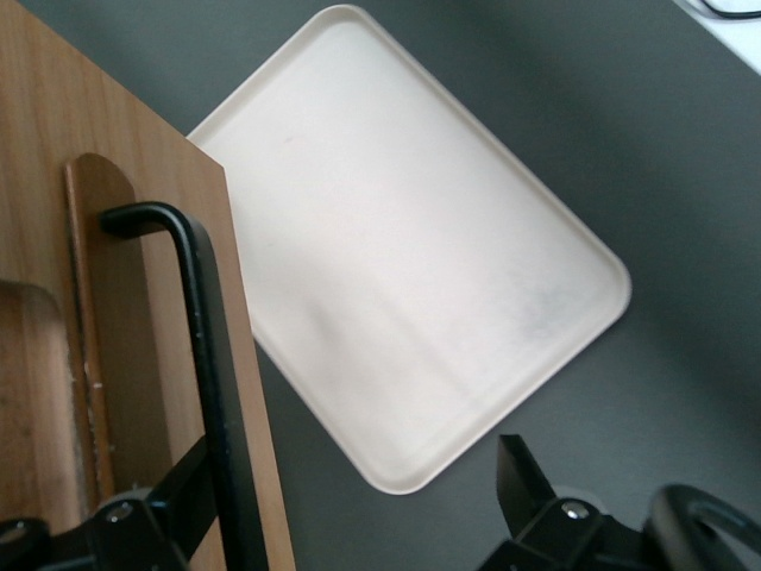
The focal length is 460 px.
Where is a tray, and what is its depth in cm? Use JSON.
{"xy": [423, 284], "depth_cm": 39.3}
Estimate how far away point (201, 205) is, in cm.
21.9
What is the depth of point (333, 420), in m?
0.393
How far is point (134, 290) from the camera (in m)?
0.159
